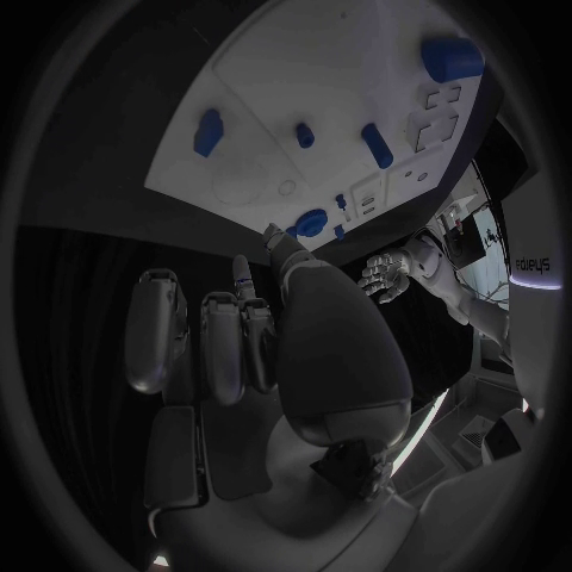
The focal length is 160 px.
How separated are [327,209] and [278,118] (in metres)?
0.189

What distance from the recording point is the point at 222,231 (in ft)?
0.765

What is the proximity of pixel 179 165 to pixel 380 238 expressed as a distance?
627 millimetres

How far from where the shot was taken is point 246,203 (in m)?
0.195

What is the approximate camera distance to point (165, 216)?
0.519ft

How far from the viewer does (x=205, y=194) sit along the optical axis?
15.6 centimetres

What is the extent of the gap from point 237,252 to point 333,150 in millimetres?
232

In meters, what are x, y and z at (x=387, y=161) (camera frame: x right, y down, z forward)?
(0.094, -0.088, 0.108)

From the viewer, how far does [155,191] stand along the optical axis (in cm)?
12.4

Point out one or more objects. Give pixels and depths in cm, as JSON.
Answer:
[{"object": "gear", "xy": [310, 223], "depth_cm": 27.1}]

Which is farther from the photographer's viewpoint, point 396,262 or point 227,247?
point 396,262

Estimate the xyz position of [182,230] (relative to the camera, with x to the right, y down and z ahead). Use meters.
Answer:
(-0.137, -0.061, 0.194)

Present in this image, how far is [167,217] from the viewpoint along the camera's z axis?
0.531ft

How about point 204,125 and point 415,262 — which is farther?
point 415,262

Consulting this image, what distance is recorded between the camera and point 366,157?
16.7 cm

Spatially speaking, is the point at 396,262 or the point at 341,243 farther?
the point at 341,243

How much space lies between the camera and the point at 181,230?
0.636 ft

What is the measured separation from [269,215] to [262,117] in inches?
5.69
